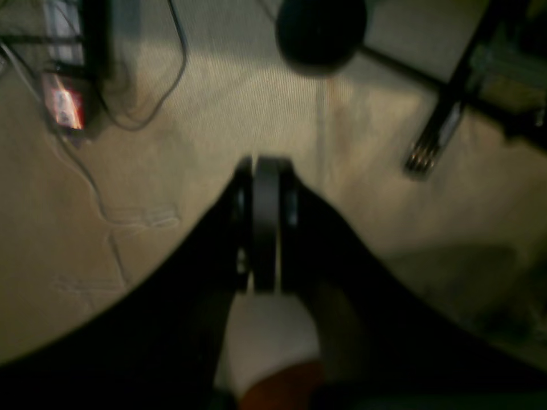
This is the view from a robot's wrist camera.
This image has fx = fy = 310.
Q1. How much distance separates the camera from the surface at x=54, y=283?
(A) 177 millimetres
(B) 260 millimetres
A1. B

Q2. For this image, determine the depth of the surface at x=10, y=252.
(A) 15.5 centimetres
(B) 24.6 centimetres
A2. B

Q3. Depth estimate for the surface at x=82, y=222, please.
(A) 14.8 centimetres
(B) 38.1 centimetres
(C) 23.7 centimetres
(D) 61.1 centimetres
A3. C

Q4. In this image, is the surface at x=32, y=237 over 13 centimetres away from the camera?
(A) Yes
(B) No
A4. A

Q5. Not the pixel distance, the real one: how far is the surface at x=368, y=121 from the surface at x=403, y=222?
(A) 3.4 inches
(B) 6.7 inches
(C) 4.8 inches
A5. A

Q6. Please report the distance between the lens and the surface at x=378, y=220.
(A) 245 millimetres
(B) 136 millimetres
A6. A

